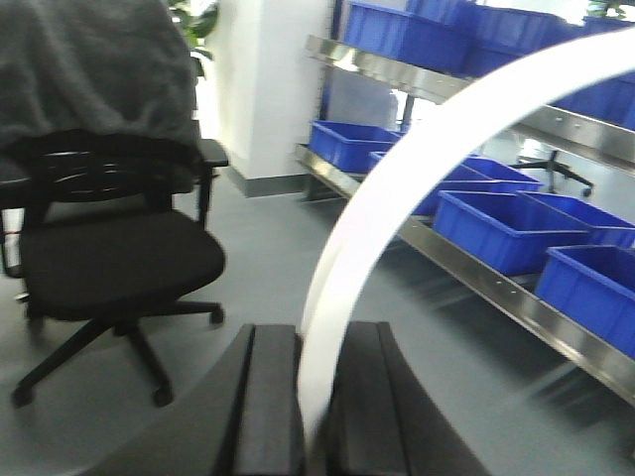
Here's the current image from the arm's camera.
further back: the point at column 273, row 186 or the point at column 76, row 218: the point at column 273, row 186
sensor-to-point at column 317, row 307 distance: 0.1 meters
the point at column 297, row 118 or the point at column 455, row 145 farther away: the point at column 297, row 118
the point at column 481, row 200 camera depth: 1.7 meters
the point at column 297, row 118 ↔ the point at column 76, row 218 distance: 1.4 meters
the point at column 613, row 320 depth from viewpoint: 1.3 meters
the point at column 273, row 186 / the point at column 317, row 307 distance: 2.7 meters
